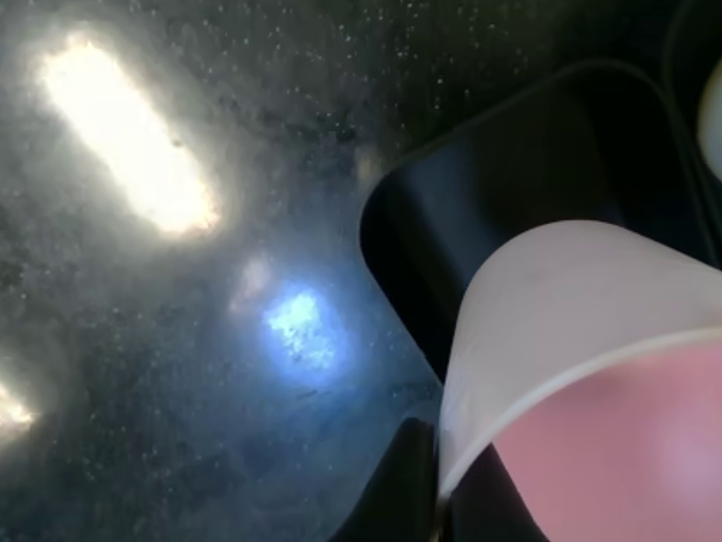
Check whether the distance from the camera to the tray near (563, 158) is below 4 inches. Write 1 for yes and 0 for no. 0
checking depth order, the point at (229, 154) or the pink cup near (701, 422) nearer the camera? The pink cup near (701, 422).
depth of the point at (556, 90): ~7.0 inches.
